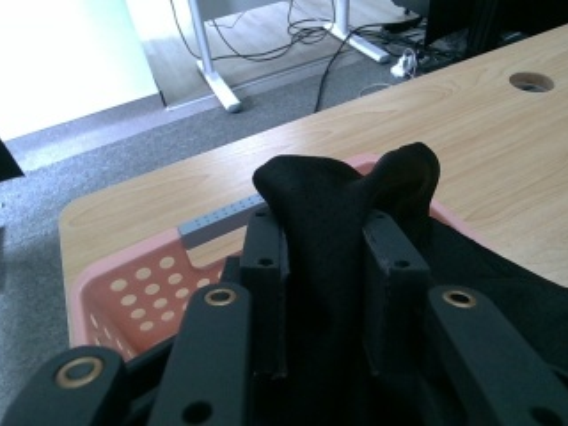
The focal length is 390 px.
(1) What is the depth value of the point at (x=167, y=284)? Report lengths in meters. Tell me briefly.
Solution: It's about 0.25 m away.
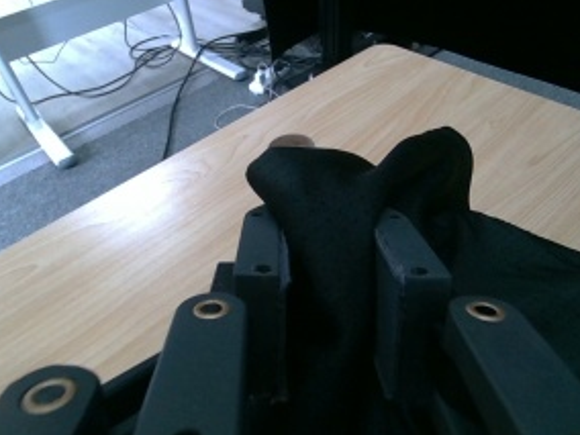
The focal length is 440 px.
(2) What is the depth value of the point at (x=121, y=11)? Report lengths in meters. Tell me briefly.
Solution: It's about 1.74 m away.
